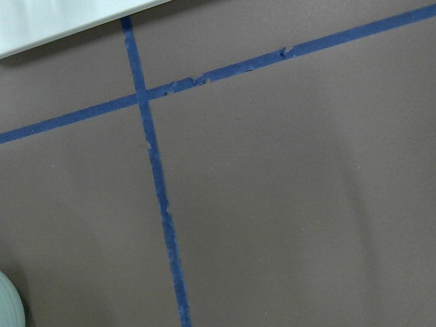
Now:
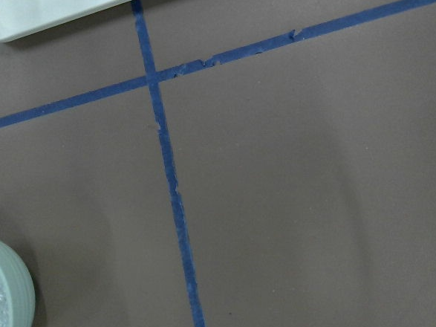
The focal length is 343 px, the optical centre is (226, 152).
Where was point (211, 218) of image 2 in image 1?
[202, 239]
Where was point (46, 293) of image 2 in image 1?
[36, 315]
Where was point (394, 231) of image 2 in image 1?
[388, 252]
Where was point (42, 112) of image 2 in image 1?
[32, 131]
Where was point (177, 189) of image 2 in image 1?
[168, 210]
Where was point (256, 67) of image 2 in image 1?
[247, 85]
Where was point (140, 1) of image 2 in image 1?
[130, 18]
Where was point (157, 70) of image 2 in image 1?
[147, 88]
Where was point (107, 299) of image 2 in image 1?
[98, 322]
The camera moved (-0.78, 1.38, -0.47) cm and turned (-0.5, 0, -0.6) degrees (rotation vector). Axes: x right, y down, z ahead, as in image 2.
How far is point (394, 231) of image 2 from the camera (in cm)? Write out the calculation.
Match in image 1: (388, 252)
Lens distortion: small
Corrected for the turn = (388, 252) rotated by (0.5, 0, 0.6) degrees = (387, 250)
Disparity in y = 250 - 231 = 19 px
Pixels from centre = 250 - 152 = 98 px
Depth = (focal length × move down - pixels from centre × move ahead) / disparity = (343 × 1.38 - 98 × (-0.47)) / 19 = (473.34 - (-46.06)) / 19 = 519.4 / 19 = 27.3 cm
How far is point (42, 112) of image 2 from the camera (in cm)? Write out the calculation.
Match in image 1: (32, 131)
Lens distortion: small
Corrected for the turn = (32, 131) rotated by (0.5, 0, 0.6) degrees = (32, 126)
Disparity in y = 126 - 112 = 14 px
Pixels from centre = 126 - 152 = -26 px
Depth = (focal length × move down - pixels from centre × move ahead) / disparity = (343 × 1.38 - (-26) × (-0.47)) / 14 = (473.34 - 12.22) / 14 = 461.12 / 14 = 32.9 cm
